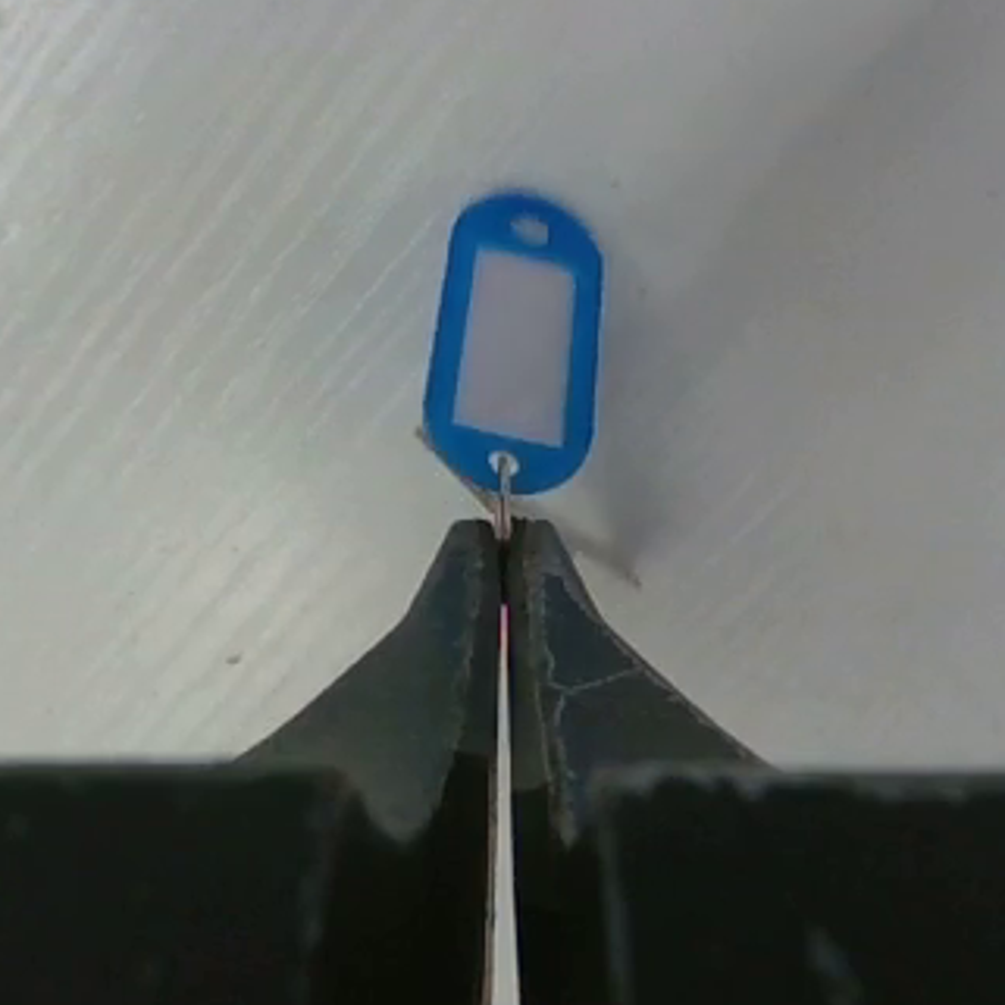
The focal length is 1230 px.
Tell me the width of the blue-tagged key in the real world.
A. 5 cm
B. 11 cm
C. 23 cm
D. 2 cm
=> D. 2 cm
